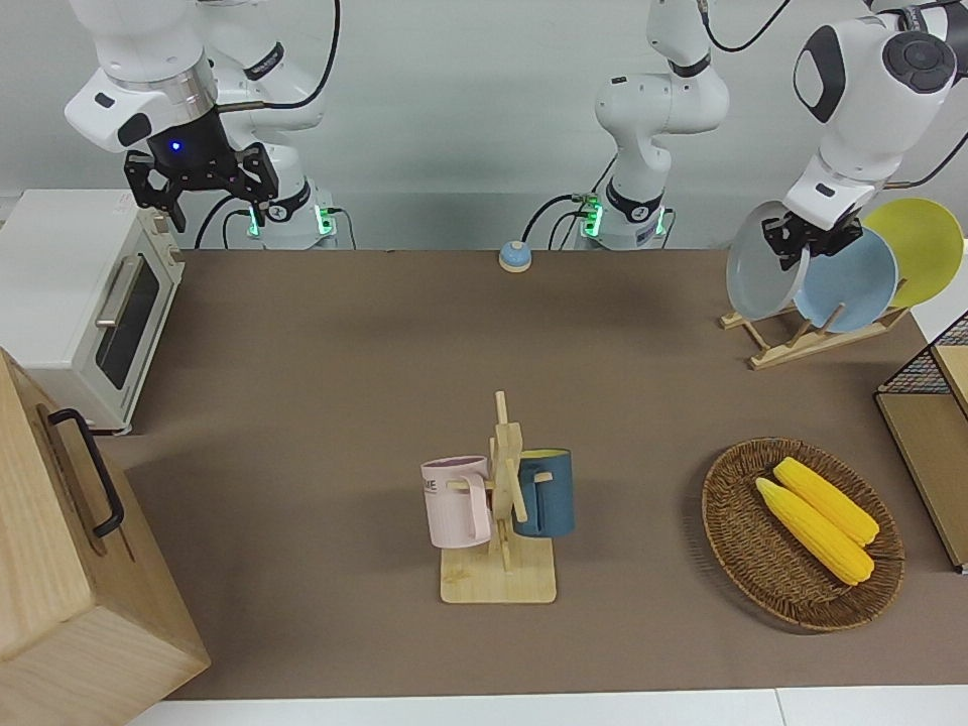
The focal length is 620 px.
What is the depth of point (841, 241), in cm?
86.1
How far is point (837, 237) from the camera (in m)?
0.864
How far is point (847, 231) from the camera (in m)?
0.851
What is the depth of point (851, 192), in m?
0.723
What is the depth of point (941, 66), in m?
0.611
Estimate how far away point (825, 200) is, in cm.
72.9
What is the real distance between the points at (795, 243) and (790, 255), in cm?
3.2
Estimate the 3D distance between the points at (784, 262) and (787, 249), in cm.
3.2
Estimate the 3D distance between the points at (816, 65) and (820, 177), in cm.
12.5
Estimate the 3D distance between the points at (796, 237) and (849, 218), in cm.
7.9
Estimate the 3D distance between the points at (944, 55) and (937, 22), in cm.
9.9
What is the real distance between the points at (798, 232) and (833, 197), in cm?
12.3
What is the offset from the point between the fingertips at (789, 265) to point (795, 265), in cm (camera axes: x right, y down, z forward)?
0.3, 0.2, -1.1
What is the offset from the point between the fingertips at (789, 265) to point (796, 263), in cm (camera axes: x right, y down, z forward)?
0.5, -0.1, -1.1
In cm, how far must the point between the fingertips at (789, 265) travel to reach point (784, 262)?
2.4
